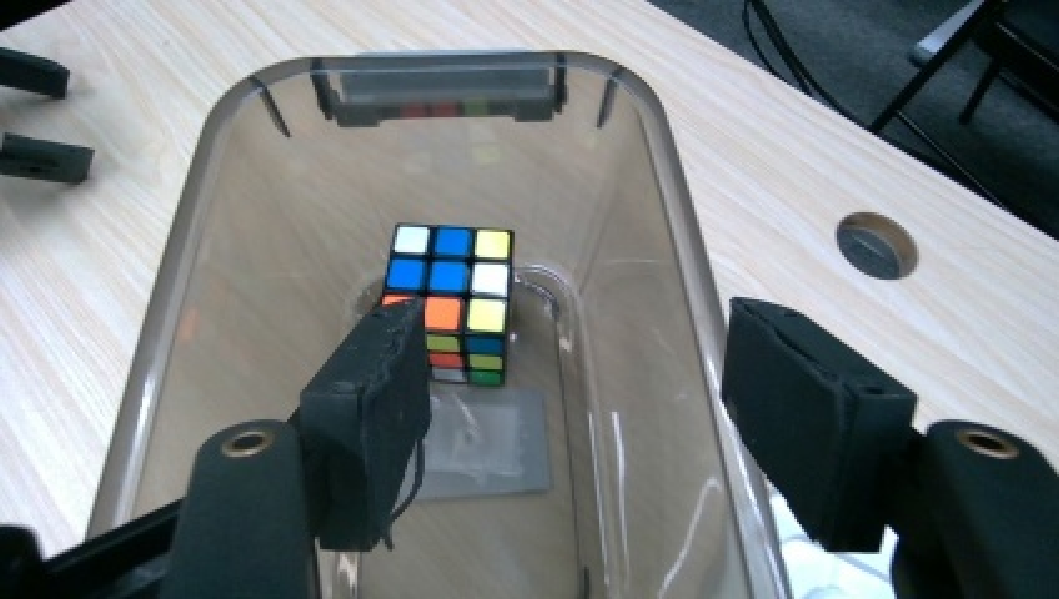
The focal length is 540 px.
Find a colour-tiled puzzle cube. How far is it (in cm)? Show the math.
Location: (450, 260)
Edges: (441, 380), (451, 228)
Apparent size = √((451 - 441)² + (380 - 228)²) = 152 px
Physical size ≈ 7.4 cm
Depth = focal length · physical size / apparent size = 540 · 7.4 / 152 = 26.3 cm
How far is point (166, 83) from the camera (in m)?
0.378
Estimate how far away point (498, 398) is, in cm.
27.4
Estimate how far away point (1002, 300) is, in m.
0.316
